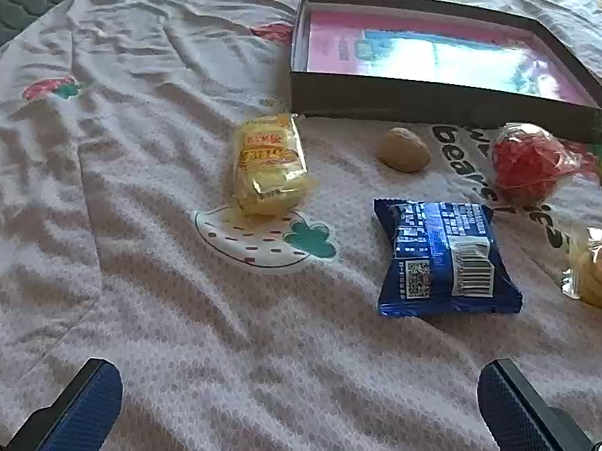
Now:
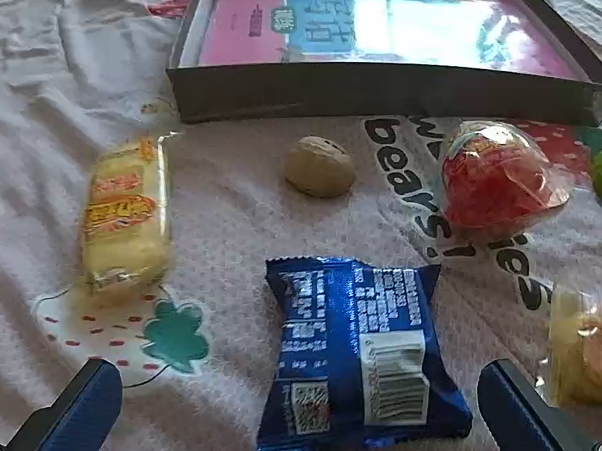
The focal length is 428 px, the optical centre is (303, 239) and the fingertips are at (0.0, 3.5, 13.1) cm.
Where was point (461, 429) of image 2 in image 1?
[515, 307]
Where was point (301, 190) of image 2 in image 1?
[390, 166]
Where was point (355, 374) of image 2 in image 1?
[446, 256]
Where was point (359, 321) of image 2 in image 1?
[446, 229]
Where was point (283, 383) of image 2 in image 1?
[399, 261]
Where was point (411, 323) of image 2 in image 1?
[479, 232]
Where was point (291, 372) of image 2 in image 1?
[405, 253]
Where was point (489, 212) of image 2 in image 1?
[525, 177]
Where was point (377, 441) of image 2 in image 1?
[461, 308]
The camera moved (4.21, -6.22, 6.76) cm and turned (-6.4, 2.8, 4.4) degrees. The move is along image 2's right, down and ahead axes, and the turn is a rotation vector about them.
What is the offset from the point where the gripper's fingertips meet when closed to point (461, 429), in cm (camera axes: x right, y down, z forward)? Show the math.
Same point in image 1: (515, 307)
Lens distortion: too large to triangulate
Estimated depth ≈ 13.0 cm
Right of the camera ≈ 5.5 cm
Down from the camera ≈ 6.6 cm
From the fingertips = (right, down, depth) − fingertips = (5.5, 6.6, 13.0) − (0.0, 3.5, 13.1) = (5.5, 3.1, -0.1) cm
Is that point where the fingertips would close? no
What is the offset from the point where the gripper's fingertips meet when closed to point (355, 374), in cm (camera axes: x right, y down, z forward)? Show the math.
Same point in image 1: (446, 256)
Lens distortion: small
With the camera's turn undone = (446, 256) rotated by (6.4, -2.8, -4.4) degrees = (423, 198)
Shift in y = 198 − 374 = -176 px
Pixels from centre = 198 − 239 = -41 px
Depth = (focal length × move down − pixels from centre × move ahead) / shift = (428 × (-6.22) − (-41) × 6.76) / (-176) = (-2662.16 − (-277.16)) / (-176) = -2385 / (-176) = 13.6 cm
Right of the camera ≈ 1.7 cm
Down from the camera ≈ 4.4 cm
From the fingertips = (right, down, depth) − fingertips = (1.7, 4.4, 13.6) − (0.0, 3.5, 13.1) = (1.7, 0.9, 0.5) cm
Is that point where the fingertips would close? maybe
